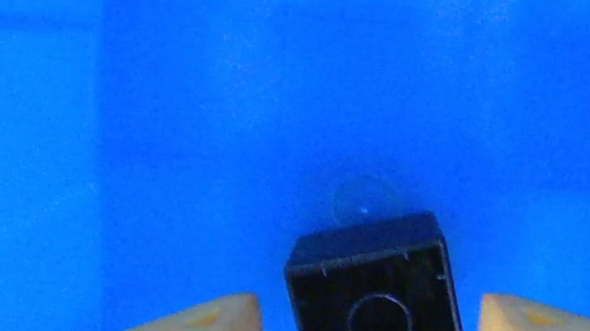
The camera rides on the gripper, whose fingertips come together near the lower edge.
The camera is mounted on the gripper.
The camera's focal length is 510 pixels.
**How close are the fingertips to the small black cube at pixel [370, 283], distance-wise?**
9 mm

